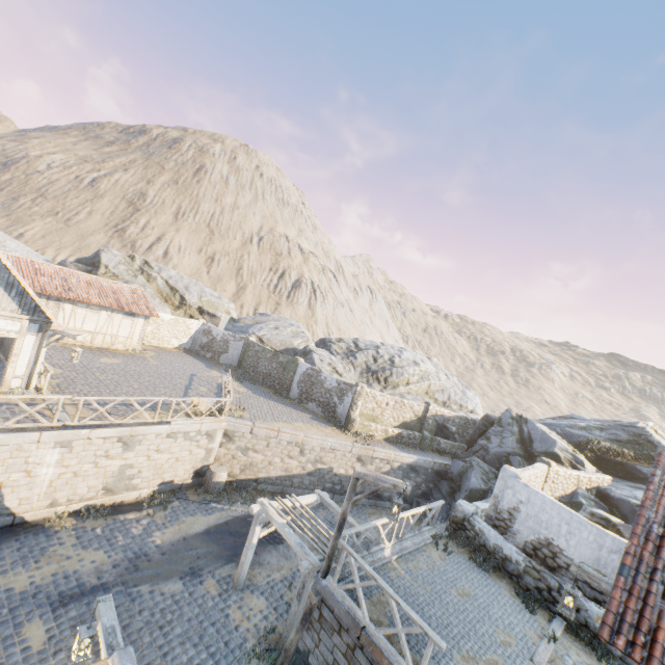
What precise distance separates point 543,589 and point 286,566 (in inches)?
355

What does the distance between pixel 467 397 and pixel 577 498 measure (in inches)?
625

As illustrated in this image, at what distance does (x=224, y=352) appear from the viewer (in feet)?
102

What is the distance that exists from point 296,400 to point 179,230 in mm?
48238

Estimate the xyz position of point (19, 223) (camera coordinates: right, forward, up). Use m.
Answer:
(-44.75, 47.50, 15.51)

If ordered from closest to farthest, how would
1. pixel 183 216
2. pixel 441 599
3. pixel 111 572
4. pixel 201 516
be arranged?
pixel 441 599, pixel 111 572, pixel 201 516, pixel 183 216

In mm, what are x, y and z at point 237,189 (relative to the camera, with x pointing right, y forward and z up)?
(-22214, 77688, 33381)

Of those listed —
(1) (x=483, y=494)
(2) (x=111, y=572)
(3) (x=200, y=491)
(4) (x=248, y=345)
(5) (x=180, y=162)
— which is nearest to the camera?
(2) (x=111, y=572)

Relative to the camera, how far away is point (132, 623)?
9.27m

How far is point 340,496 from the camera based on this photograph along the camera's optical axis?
19641 mm

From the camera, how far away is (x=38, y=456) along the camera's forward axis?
11.3 meters

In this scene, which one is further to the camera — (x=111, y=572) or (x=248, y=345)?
(x=248, y=345)

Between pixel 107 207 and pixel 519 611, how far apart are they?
7080cm

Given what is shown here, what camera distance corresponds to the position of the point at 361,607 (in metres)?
7.67

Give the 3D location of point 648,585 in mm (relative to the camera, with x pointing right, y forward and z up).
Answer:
(5289, 5559, -4230)

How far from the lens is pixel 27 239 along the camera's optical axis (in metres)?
45.8

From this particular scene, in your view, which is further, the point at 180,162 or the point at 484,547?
the point at 180,162

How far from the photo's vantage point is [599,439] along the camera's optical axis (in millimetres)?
22641

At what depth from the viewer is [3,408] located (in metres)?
11.7

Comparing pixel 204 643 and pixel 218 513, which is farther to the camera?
pixel 218 513

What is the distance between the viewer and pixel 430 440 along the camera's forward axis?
2430cm

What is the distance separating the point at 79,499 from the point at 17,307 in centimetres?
761

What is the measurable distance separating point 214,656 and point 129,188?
72.4 meters
